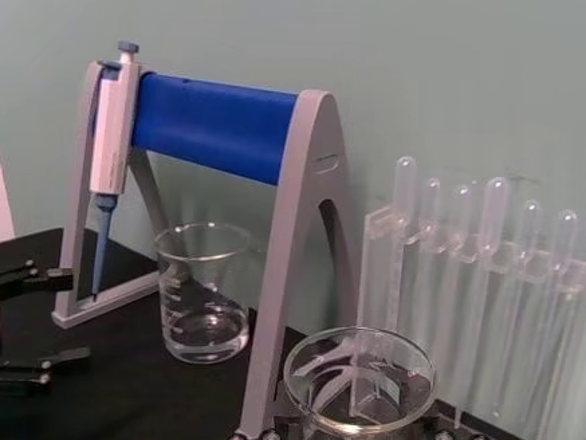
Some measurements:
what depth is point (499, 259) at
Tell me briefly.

13.4 inches.

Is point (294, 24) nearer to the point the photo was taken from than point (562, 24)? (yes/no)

No

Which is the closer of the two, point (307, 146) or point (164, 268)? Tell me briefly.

Going with point (307, 146).

